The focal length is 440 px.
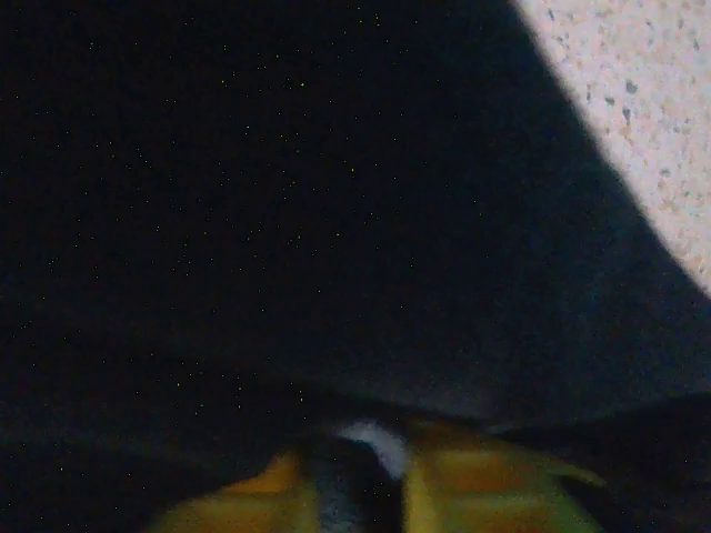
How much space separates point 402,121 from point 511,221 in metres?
0.04

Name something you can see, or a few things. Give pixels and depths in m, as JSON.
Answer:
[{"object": "shirt", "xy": [277, 223], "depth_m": 0.124}]

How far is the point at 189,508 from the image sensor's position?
2.28 inches

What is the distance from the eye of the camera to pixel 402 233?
129mm

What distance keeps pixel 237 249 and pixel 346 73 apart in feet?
0.20

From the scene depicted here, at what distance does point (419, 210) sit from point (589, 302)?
0.199 ft

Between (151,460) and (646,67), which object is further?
(646,67)

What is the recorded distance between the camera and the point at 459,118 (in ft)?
0.43

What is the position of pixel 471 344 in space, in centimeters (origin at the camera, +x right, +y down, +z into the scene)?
(3.4, 2.2, 12.8)

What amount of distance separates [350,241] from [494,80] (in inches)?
2.66

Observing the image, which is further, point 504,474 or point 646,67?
point 646,67

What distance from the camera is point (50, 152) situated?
0.12 m

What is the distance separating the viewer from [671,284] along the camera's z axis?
0.14 meters

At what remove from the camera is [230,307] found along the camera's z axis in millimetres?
120

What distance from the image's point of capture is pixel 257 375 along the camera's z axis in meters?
0.12

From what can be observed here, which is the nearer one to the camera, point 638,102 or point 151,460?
point 151,460

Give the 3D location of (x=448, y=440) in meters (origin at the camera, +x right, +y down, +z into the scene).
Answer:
(0.016, 0.029, 0.075)

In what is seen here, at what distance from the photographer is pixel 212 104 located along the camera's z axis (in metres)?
0.12
